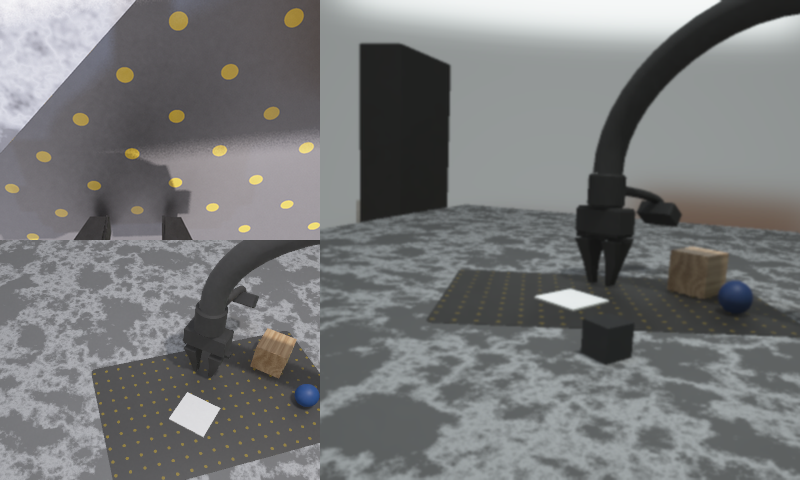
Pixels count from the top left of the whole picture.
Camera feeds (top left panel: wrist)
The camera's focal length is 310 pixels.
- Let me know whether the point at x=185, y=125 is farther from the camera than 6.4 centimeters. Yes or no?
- Yes
